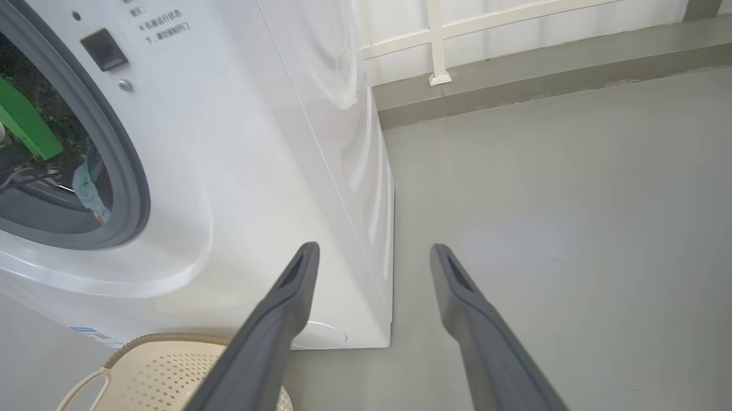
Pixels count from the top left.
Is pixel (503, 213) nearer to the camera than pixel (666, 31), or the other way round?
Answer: pixel (503, 213)
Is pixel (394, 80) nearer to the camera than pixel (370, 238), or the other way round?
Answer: pixel (370, 238)
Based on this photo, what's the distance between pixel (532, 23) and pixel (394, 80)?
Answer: 40.0 centimeters
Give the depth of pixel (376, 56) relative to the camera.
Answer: 76.1 centimeters
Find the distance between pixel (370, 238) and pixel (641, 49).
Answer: 86.1 centimeters
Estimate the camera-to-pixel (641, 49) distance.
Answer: 66.6 centimeters
